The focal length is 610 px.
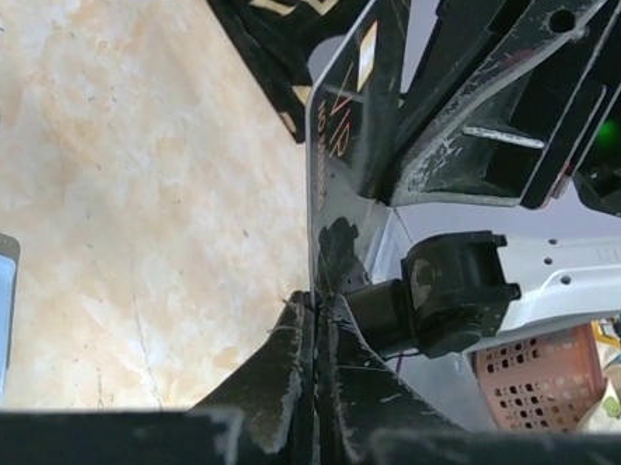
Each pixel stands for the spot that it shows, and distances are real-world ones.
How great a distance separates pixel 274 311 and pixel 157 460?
43.6 centimetres

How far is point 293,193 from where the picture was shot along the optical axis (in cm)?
56.6

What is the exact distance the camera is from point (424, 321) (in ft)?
1.54

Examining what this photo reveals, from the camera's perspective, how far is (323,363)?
0.10 meters

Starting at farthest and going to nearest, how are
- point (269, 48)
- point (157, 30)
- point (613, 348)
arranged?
point (613, 348)
point (269, 48)
point (157, 30)

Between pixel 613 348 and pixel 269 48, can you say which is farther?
pixel 613 348

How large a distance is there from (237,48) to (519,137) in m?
0.40

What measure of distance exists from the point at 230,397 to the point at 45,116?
0.28 metres

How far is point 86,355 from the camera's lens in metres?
0.29

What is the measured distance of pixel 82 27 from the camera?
0.37 m

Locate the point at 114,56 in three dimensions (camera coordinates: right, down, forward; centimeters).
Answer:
(-12.6, -11.3, 38.7)

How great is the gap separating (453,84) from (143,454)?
16.5 centimetres

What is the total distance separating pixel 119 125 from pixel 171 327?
0.417ft

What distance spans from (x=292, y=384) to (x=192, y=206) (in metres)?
0.34

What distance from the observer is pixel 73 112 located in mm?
337

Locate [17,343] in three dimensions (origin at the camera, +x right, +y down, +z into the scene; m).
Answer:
(-0.127, 0.048, 0.262)

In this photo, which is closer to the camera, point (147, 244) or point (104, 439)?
point (104, 439)

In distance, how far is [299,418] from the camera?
0.07 meters

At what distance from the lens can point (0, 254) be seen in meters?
0.26

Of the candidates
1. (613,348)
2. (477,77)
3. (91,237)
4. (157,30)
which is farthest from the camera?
(613,348)

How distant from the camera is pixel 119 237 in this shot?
34.0 centimetres

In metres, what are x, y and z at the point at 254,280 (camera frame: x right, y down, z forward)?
(-0.042, 0.036, 0.453)

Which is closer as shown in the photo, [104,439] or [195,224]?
[104,439]
